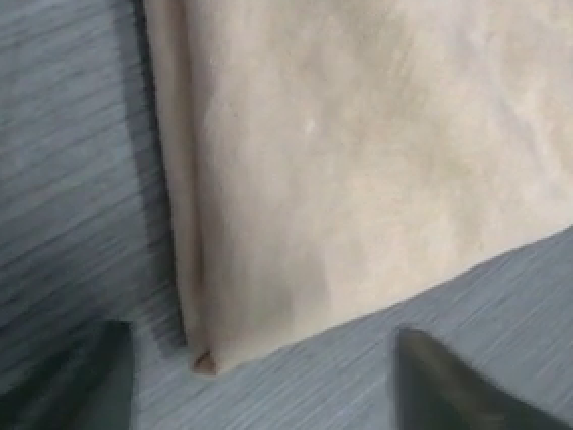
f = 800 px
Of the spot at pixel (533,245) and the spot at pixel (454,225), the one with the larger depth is the spot at pixel (533,245).
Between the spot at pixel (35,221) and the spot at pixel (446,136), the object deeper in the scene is the spot at pixel (446,136).
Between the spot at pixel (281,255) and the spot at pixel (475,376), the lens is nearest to the spot at pixel (475,376).
